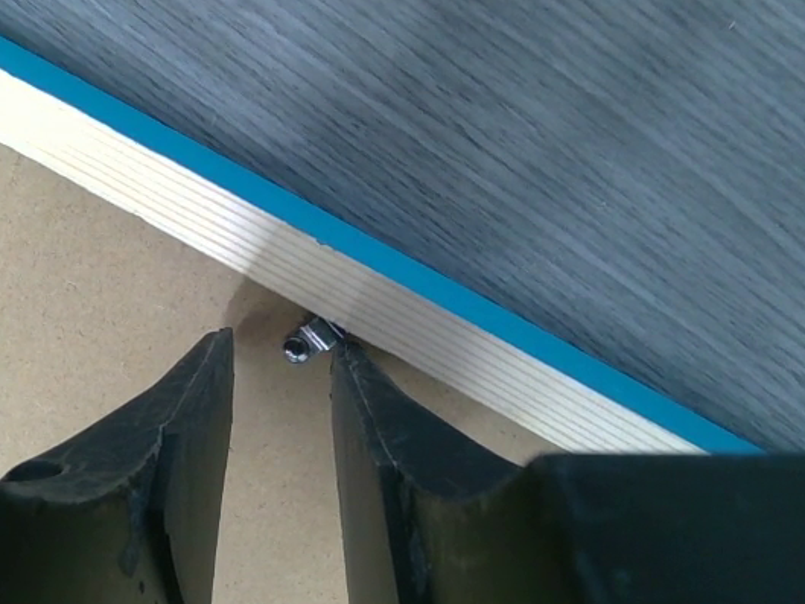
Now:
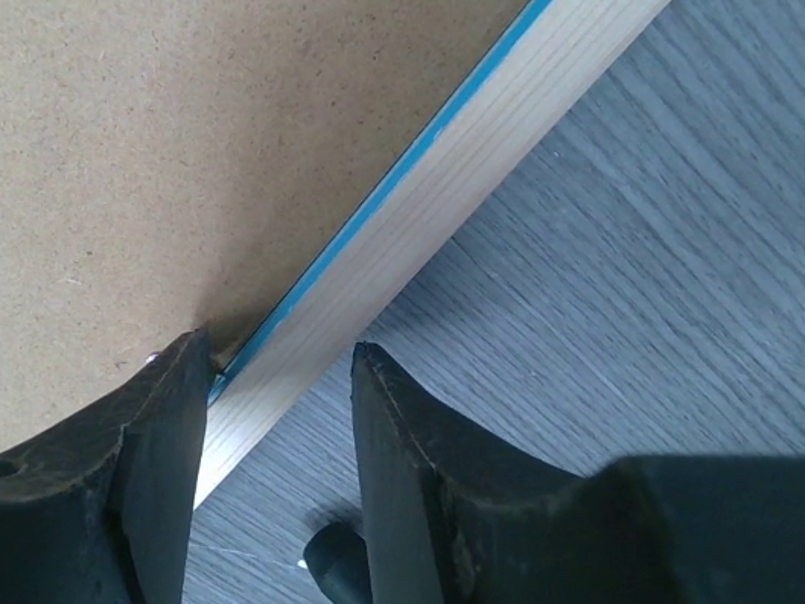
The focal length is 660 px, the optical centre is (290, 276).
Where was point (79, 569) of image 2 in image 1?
on the gripper
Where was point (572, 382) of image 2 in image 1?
out of view
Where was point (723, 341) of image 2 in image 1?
out of view
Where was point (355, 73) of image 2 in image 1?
out of view
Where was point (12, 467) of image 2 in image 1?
on the gripper
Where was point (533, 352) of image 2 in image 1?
out of view
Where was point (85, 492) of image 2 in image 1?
on the gripper
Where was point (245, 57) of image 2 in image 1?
out of view
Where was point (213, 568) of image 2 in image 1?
out of view
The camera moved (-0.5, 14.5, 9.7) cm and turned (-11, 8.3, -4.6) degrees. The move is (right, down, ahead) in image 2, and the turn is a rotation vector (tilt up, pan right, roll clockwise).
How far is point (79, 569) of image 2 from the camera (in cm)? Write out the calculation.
In image 1: it moves with the camera, so can't triangulate
Depth by eye ~ 6.0 cm
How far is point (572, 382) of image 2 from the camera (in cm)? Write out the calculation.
In image 1: out of view, so can't triangulate
Depth by eye ~ 16.4 cm
